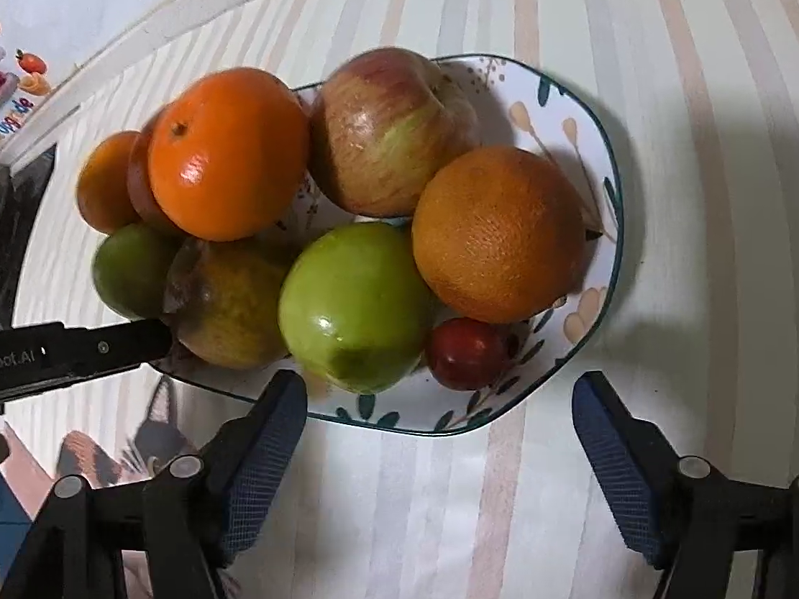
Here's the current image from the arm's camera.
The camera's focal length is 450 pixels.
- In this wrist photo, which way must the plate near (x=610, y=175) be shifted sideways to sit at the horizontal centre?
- left
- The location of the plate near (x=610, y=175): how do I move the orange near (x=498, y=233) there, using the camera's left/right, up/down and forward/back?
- right by 0.043 m, then up by 0.022 m, then forward by 0.025 m
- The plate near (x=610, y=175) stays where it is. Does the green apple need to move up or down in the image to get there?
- up
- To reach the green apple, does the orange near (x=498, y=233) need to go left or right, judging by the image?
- left
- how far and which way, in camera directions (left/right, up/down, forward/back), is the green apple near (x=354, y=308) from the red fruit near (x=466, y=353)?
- left by 0.034 m, then up by 0.015 m, then back by 0.006 m
